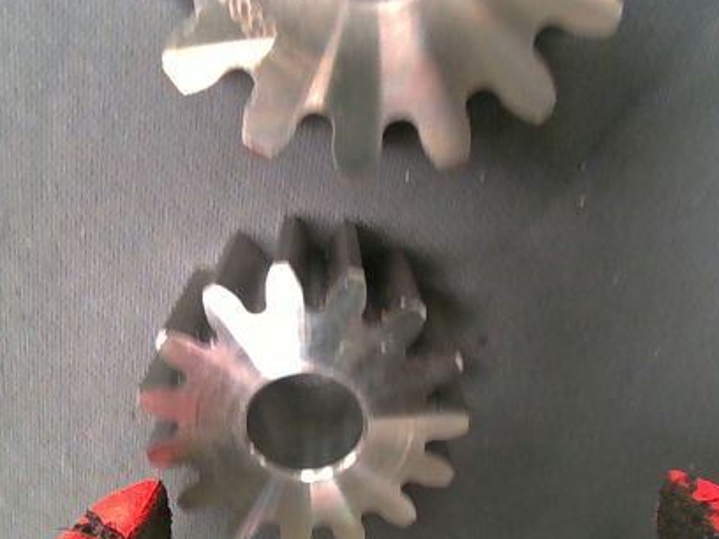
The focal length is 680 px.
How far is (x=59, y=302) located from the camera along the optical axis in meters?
0.101

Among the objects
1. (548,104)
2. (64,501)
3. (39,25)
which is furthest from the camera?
(64,501)

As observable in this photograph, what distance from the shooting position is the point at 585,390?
0.352 feet

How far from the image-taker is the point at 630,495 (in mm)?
113

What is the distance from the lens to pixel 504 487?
11.3 cm

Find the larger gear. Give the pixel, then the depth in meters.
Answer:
(374, 20), 0.063 meters

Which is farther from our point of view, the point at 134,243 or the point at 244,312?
the point at 134,243

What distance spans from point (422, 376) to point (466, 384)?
29mm

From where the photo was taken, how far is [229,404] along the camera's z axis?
8.0 cm

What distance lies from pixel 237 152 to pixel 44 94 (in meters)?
0.026

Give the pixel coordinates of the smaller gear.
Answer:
(305, 407)

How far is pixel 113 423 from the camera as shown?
108mm

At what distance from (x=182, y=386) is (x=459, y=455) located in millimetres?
52

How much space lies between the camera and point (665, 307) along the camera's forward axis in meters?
0.103

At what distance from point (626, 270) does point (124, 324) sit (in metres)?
0.076

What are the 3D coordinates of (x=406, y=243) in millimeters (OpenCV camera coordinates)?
(7, -4, 100)

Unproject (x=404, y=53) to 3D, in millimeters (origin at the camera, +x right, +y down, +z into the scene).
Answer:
(4, -20, 64)

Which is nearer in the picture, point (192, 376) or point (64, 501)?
point (192, 376)

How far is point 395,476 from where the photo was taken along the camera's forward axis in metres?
0.084
